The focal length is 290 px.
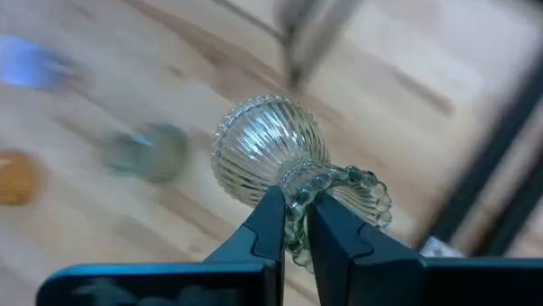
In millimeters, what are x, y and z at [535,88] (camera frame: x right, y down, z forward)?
(290, -71, 317)

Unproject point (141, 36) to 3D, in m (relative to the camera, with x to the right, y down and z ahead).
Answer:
(-0.154, -0.138, 0.344)

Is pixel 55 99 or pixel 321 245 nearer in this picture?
pixel 321 245

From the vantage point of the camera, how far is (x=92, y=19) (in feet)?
1.138

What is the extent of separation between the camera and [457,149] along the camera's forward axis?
1.073ft

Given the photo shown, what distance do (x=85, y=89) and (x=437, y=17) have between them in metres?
0.419

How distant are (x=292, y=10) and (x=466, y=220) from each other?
0.309 metres

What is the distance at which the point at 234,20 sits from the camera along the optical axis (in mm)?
340

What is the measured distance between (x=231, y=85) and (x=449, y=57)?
25.2 cm

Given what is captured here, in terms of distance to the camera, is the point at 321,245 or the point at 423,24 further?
the point at 423,24

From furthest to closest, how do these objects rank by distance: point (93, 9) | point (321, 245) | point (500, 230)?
point (93, 9)
point (500, 230)
point (321, 245)

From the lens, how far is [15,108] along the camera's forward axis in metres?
0.350

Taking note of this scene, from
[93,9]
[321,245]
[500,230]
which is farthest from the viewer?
[93,9]

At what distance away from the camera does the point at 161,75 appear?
0.342 meters

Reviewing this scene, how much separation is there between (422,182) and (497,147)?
9.0 cm

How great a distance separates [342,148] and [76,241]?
0.333m

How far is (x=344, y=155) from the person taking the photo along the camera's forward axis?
33.3 centimetres

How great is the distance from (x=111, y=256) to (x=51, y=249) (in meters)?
0.074

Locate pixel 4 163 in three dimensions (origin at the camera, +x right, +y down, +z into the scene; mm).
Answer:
(-303, 12, 326)

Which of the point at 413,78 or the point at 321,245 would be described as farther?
the point at 413,78

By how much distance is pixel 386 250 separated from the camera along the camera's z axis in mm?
62

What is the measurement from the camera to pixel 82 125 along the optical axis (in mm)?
346

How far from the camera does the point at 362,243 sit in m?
0.065
